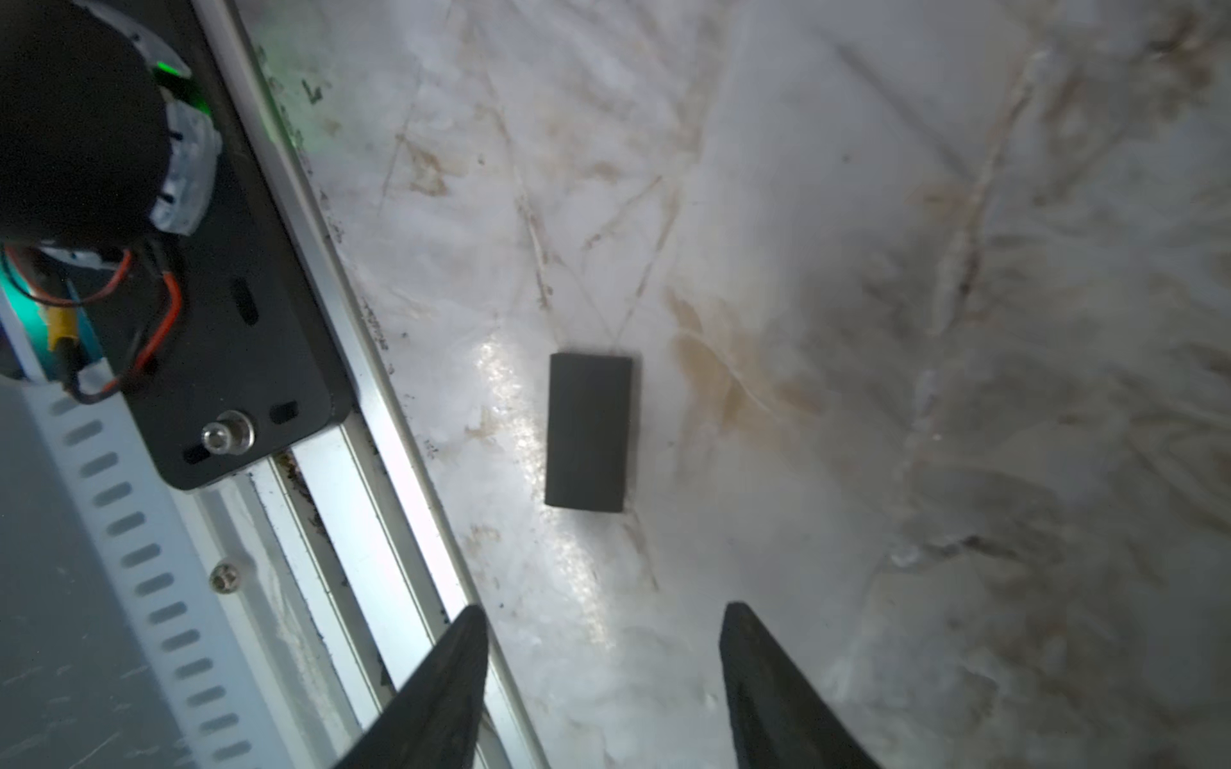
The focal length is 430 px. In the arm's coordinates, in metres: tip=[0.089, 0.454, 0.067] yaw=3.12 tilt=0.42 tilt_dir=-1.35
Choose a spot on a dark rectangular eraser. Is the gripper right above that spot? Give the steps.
Dark rectangular eraser: pixel (592, 380)
Going straight down, the gripper lands at: (624, 540)
Gap right in the picture ≈ -0.009 m
Gap up in the picture ≈ 0.050 m
Picture right, in the arm's axes = (cos(yaw), sin(yaw)) = (cos(3.12), sin(3.12)) = (-1.000, 0.022)
Picture up, in the arm's axes = (-sin(yaw), cos(yaw)) = (-0.022, -1.000)
Move = gap right × picture right + gap up × picture up = -0.009 × (-1.000, 0.022) + 0.050 × (-0.022, -1.000) = (0.008, -0.050) m
Target = tip + move = (0.089, 0.454) + (0.008, -0.050) = (0.097, 0.404) m
Length of the move = √(0.008² + (-0.050)²) = 0.051 m
Lined up (within 0.02 m)? 0.051 ≥ 0.02, so no
